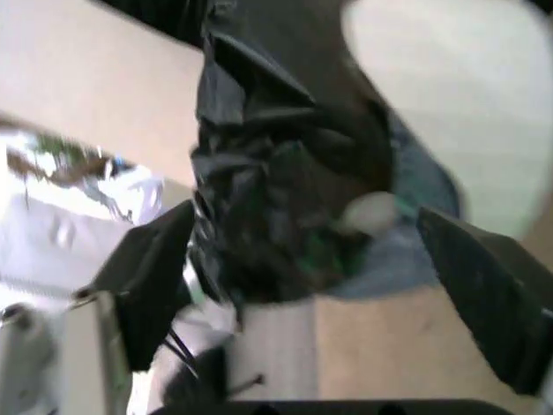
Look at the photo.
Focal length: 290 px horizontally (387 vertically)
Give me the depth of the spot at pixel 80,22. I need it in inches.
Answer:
19.7
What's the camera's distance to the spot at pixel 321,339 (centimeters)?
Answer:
81.6
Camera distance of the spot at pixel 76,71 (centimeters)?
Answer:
56.9
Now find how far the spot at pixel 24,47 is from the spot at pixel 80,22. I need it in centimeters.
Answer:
14.1
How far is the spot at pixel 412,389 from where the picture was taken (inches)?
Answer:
21.0
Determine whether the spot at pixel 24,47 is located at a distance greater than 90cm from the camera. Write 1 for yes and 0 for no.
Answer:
0
